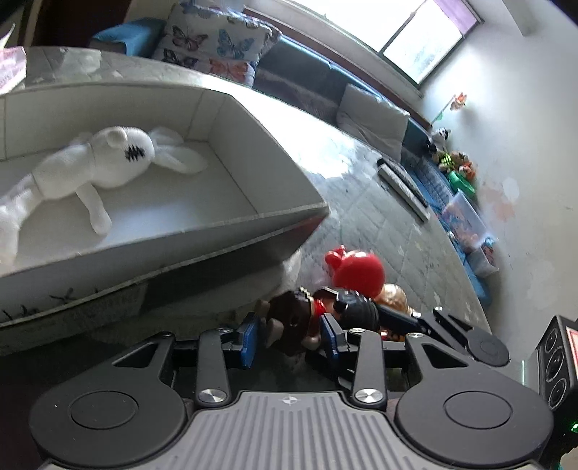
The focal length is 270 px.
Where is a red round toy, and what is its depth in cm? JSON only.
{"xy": [360, 271], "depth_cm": 22.9}
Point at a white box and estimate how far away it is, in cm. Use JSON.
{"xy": [253, 201], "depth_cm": 26.2}
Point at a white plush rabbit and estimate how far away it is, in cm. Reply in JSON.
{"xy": [107, 159], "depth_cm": 15.1}
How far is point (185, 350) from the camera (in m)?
0.089
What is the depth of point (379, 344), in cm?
9.1
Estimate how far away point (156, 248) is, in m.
0.106
